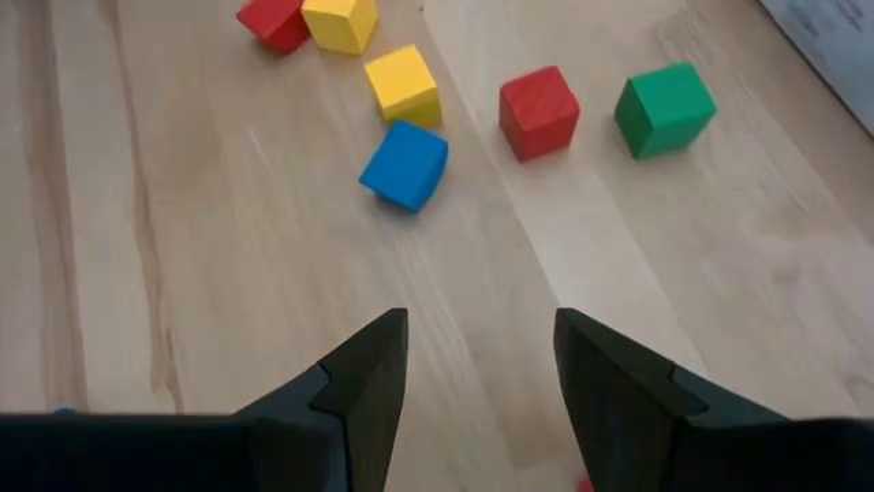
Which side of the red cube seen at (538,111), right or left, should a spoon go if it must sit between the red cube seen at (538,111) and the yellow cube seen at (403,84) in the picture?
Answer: left
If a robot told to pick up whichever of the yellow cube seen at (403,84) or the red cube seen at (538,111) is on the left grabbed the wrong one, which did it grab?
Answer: the red cube
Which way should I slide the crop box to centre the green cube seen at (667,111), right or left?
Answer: right
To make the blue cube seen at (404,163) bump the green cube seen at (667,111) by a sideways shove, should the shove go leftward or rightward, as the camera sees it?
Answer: rightward
